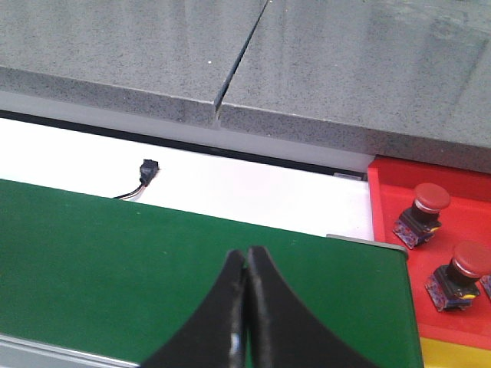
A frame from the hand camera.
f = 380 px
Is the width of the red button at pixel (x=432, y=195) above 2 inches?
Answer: nope
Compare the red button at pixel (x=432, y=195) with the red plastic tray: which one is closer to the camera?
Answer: the red button
